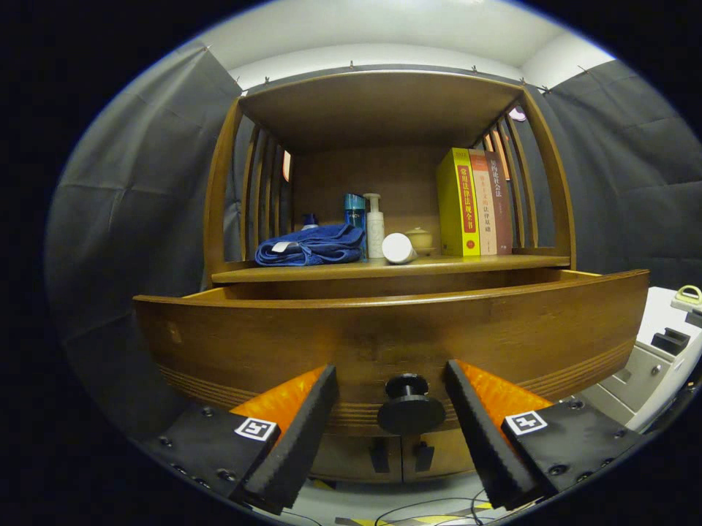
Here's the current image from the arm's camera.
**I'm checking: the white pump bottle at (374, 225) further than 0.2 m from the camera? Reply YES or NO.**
YES.

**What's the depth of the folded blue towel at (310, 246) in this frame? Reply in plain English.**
0.411 m.

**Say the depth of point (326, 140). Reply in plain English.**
Estimated at 0.622 m.

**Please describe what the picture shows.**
A two-fingered gripper is positioned before a wooden cabinet with a drawer pulled open and a shelf above it holding books, a folded cloth, bottles and other small items.

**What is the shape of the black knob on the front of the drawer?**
The knob is round.

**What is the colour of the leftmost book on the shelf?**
The leftmost book is yellow.

